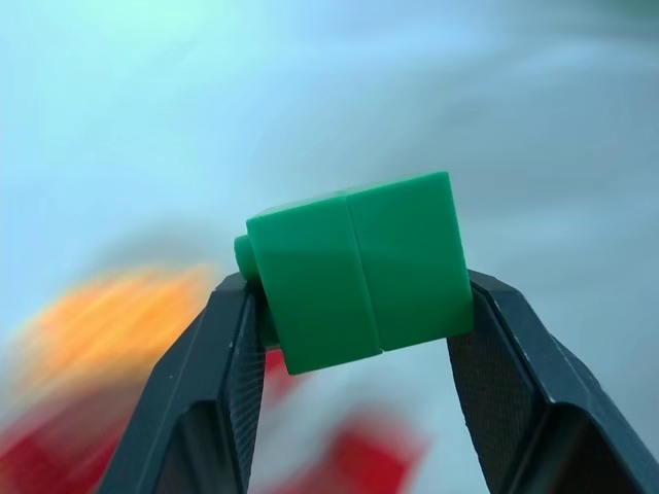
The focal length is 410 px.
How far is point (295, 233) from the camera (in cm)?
7.8
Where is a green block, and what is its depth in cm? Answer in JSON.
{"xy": [355, 270], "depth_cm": 7.9}
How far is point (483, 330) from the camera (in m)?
0.075
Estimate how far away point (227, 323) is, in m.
0.072
